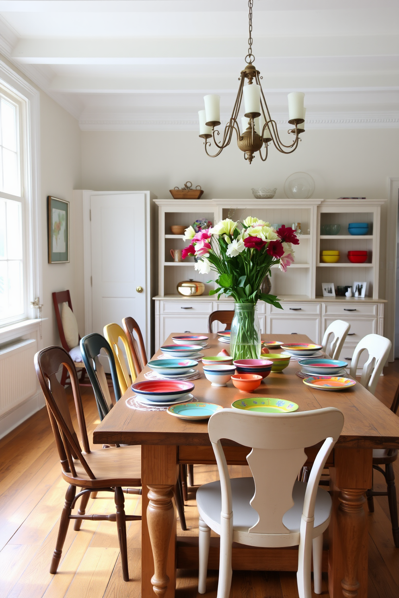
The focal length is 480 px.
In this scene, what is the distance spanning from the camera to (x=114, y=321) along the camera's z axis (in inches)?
212

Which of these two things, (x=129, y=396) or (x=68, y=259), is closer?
(x=129, y=396)

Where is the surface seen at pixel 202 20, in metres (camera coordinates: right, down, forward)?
(0.02, -2.09, 3.57)

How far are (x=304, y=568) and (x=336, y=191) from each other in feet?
16.3

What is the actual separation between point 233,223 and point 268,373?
0.73m

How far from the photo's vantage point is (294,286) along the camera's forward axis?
584 centimetres

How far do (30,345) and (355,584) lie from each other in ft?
9.97

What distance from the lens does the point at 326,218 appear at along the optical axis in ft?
18.9

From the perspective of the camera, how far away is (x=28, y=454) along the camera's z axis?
3193mm

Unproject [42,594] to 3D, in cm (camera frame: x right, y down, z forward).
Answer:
(-61, 115, 184)

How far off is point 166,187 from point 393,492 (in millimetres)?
4423

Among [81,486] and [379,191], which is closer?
[81,486]

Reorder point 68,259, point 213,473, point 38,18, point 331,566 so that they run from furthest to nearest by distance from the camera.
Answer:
point 68,259, point 38,18, point 213,473, point 331,566

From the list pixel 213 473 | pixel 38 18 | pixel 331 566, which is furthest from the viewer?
pixel 38 18

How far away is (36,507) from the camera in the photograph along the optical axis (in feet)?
8.25

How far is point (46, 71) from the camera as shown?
4.30 meters

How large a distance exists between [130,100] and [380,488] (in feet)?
15.1

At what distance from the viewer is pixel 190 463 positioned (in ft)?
5.35

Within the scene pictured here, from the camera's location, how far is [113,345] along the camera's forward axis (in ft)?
8.46

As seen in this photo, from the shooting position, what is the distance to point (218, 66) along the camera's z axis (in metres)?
4.25

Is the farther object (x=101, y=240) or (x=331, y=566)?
(x=101, y=240)

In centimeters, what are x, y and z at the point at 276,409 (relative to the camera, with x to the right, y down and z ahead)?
(28, 40, 173)

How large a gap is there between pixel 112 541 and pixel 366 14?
3.81 metres
